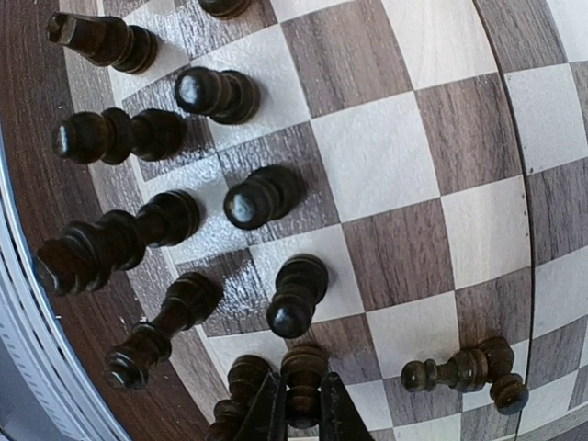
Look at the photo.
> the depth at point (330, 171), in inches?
It's 3.4 inches away.
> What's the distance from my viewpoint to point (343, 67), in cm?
It's about 7.8 centimetres away.
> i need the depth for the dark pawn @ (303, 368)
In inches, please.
It's about 3.5 inches away.
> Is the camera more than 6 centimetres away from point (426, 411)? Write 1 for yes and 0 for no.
1
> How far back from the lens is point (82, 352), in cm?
The camera is 16.6 centimetres from point (82, 352).
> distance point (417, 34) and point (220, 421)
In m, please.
Approximately 0.126 metres.
